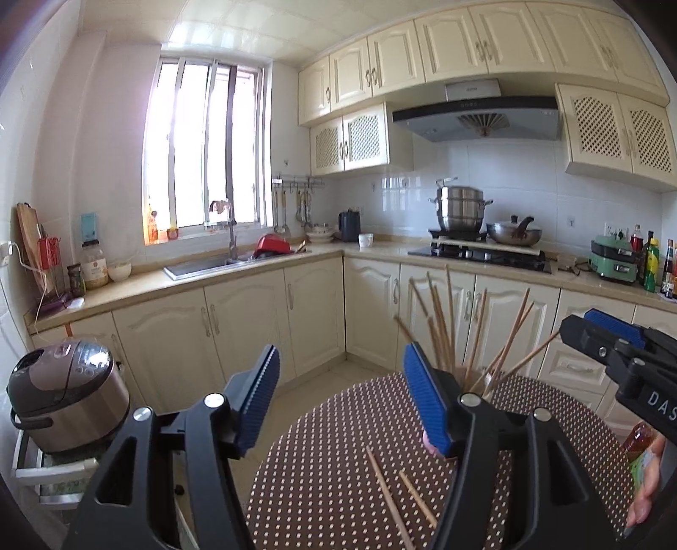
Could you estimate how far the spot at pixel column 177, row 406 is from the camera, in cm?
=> 93.7
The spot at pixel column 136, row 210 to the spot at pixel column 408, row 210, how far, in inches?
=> 72.1
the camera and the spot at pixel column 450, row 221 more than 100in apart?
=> No.
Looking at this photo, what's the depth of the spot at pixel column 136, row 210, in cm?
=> 110.3
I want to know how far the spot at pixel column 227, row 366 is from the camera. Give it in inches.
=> 44.2
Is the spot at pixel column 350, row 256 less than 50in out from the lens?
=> No.
